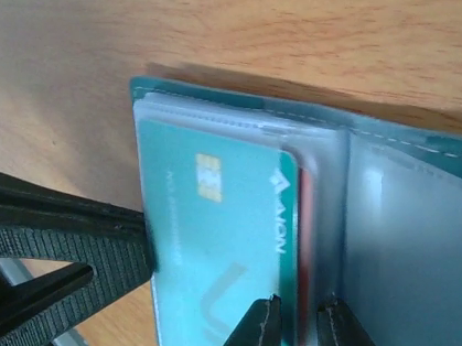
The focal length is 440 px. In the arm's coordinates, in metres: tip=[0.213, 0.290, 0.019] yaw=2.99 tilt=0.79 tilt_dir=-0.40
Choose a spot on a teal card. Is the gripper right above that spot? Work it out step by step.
Teal card: pixel (219, 194)
Spot straight below the gripper: (299, 322)
Gap right in the image: about -0.020 m
Gap up in the image: about 0.026 m
Image right, in the arm's axes = (cos(yaw), sin(yaw)) = (cos(2.99), sin(2.99)) = (-0.989, 0.151)
Image up, in the arm's axes = (-sin(yaw), cos(yaw)) = (-0.151, -0.989)
Move = gap right * image right + gap up * image up = -0.020 * (-0.989, 0.151) + 0.026 * (-0.151, -0.989) = (0.016, -0.029) m
Target = tip + move = (0.213, 0.290) + (0.016, -0.029) = (0.229, 0.261) m
Distance to move = sqrt(0.016^2 + (-0.029)^2) = 0.033 m
Lined up (within 0.02 m)? 0.033 >= 0.02, so no
